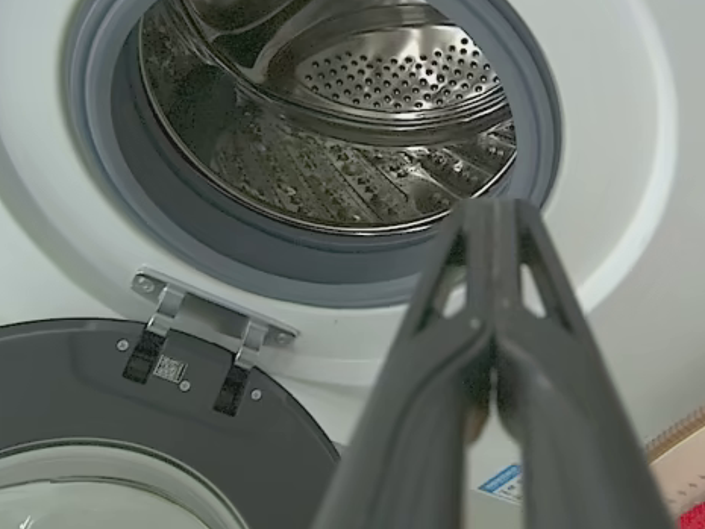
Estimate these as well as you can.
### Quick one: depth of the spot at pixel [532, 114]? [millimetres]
Looks like 478 millimetres.

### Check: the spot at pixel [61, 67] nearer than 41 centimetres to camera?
no

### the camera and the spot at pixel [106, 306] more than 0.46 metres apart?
yes

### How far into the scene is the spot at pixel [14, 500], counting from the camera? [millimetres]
Close to 573 millimetres.

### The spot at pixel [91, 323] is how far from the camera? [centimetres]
62.7 centimetres, roughly.

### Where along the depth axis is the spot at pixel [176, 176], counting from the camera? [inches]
Around 24.7 inches.

